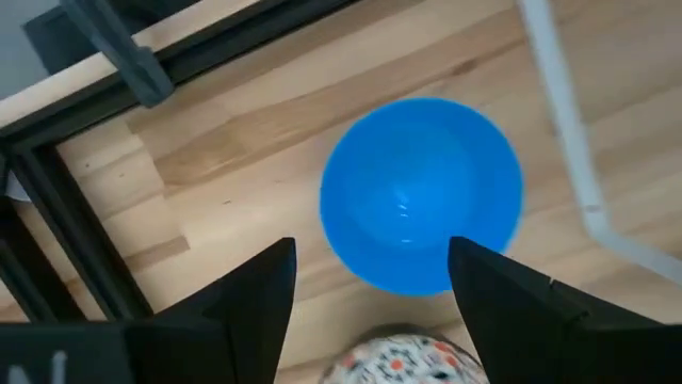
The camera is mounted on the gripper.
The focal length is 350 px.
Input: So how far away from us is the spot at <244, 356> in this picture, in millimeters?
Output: 65 mm
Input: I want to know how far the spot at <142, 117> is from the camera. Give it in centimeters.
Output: 24.3 cm
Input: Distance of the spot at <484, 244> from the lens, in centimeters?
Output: 21.8 cm
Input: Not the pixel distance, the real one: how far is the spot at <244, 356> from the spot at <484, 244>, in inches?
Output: 7.4 in
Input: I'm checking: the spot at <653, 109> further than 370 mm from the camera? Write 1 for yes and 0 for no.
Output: 0
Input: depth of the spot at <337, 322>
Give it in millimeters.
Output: 275 mm
